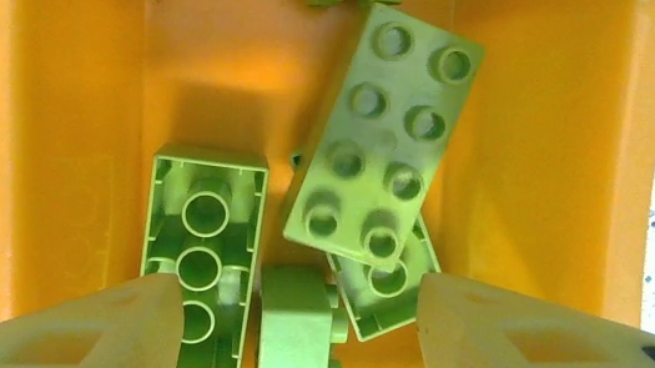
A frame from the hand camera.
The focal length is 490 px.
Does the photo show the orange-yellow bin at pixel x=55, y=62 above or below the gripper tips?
above
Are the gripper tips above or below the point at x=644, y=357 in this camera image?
above
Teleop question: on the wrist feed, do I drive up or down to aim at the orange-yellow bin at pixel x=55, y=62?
up
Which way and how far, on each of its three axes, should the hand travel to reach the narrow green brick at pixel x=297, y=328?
0.0 centimetres left, 3.6 centimetres down and 2.4 centimetres forward
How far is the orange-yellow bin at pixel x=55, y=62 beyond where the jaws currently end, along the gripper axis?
1.5 centimetres
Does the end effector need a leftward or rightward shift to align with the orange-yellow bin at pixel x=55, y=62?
left
